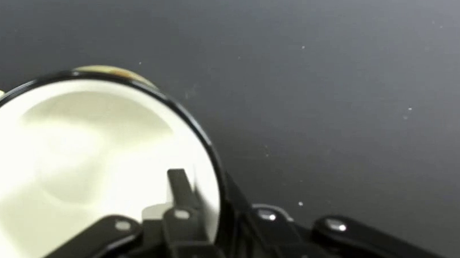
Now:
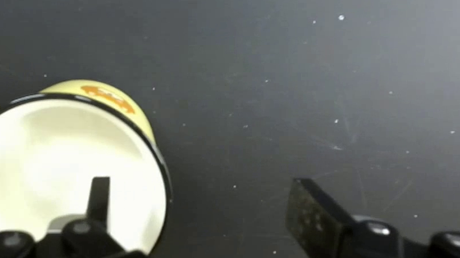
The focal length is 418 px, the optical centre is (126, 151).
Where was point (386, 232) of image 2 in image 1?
on the gripper
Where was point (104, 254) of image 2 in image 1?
on the gripper
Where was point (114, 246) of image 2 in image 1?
on the gripper
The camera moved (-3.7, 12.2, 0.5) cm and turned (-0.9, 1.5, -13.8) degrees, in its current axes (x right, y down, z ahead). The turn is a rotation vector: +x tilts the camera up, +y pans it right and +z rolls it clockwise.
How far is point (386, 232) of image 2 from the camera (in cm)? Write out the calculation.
Same point in image 1: it moves with the camera, so can't triangulate
Depth by eye: about 11.9 cm
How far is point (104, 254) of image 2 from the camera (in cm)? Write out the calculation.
Same point in image 1: it moves with the camera, so can't triangulate
Depth by eye: about 10.4 cm
